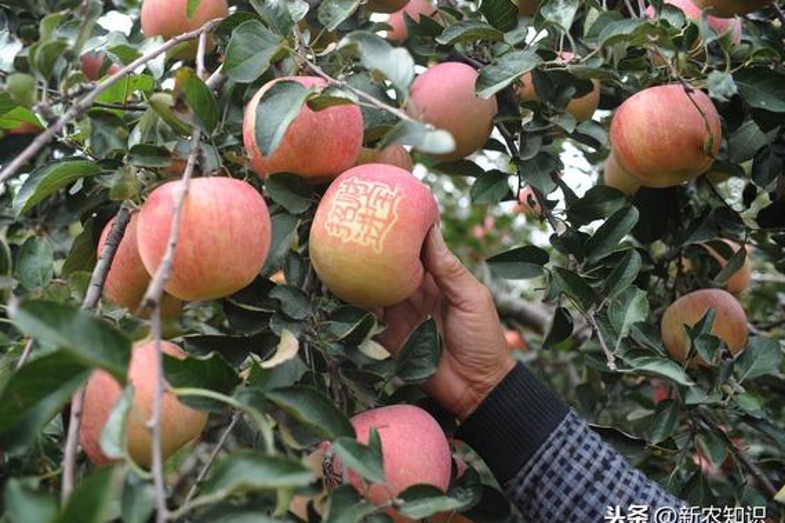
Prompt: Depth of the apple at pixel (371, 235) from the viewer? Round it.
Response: Roughly 81 cm from the viewpoint.

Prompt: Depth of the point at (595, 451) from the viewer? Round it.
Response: Roughly 91 cm from the viewpoint.

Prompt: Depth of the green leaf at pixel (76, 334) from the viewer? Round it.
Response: Roughly 63 cm from the viewpoint.

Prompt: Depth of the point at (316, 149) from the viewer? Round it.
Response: Roughly 83 cm from the viewpoint.

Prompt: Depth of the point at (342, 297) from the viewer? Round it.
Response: Roughly 84 cm from the viewpoint.

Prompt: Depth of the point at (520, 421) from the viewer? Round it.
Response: Roughly 92 cm from the viewpoint.

